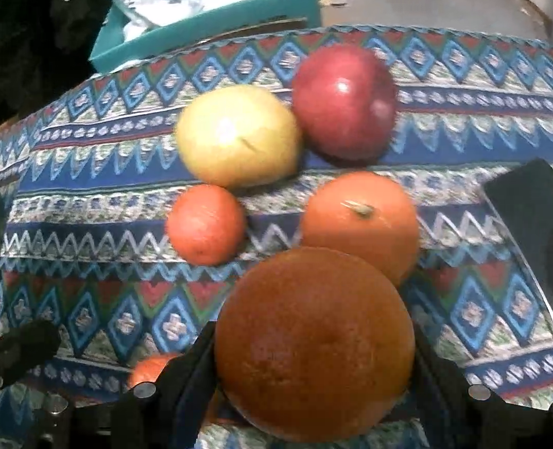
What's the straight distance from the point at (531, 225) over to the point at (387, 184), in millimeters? That's roughly 109 millimeters.
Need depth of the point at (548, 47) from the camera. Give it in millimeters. Approximately 196 millimeters.
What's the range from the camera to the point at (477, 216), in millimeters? Estimated at 176 millimeters.
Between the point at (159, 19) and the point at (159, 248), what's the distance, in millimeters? Roughly 407 millimeters.
